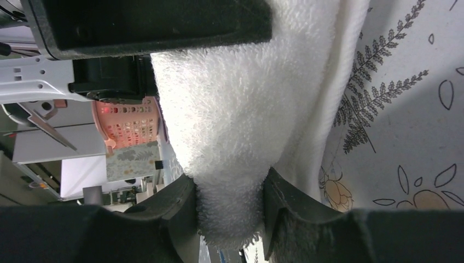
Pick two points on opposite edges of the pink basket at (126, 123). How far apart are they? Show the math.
Real span ≈ 17.3 cm
Edges: (97, 128), (158, 123)
Span in the image = √((158 − 97)² + (128 − 123)²) = 61 px
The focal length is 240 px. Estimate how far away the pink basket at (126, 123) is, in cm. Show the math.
Depth = focal length × real span ÷ span in the image = 240 × 17.3 ÷ 61 = 68.1 cm
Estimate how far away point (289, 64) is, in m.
0.10
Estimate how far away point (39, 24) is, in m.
0.08
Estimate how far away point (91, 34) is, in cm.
8.8
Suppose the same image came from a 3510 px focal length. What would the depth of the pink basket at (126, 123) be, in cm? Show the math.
Depth = focal length × real span ÷ span in the image = 3510 × 17.3 ÷ 61 = 995.5 cm
